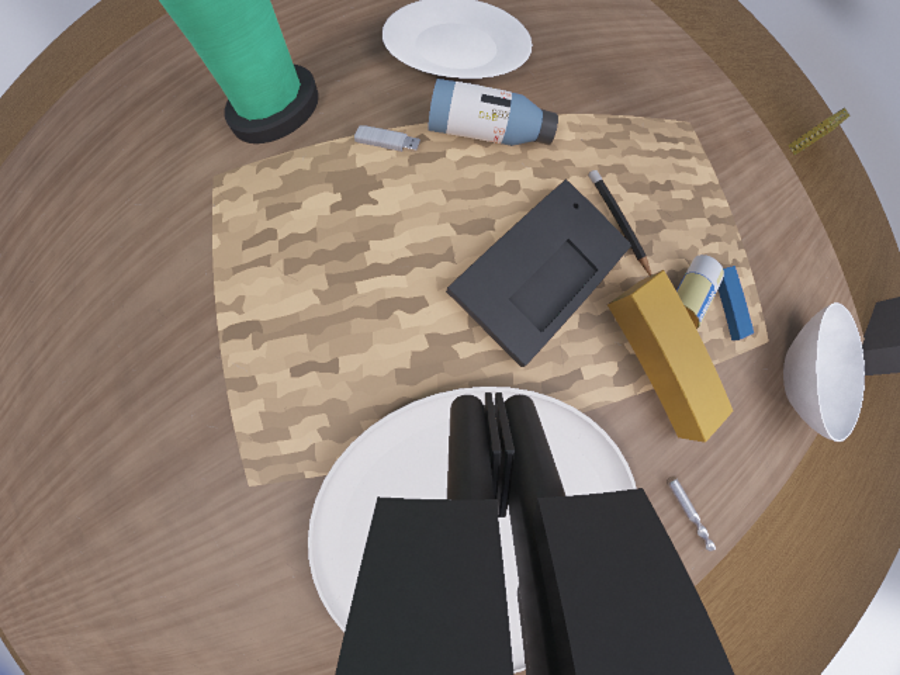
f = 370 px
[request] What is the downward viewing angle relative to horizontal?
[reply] approximately 81°
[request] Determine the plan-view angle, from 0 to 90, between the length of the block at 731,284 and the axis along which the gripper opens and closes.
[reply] approximately 74°
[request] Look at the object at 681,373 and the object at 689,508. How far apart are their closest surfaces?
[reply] approximately 3.3 cm
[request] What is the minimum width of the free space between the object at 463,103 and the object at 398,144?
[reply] approximately 1.0 cm
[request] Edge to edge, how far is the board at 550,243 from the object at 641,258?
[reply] approximately 0.5 cm
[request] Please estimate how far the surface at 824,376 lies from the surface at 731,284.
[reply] approximately 21.1 cm
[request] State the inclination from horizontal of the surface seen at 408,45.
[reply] approximately 29°
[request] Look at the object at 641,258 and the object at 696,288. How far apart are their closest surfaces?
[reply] approximately 2.2 cm
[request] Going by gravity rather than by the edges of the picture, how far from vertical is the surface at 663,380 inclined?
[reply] approximately 0°
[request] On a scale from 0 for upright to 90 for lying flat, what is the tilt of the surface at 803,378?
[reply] approximately 22°
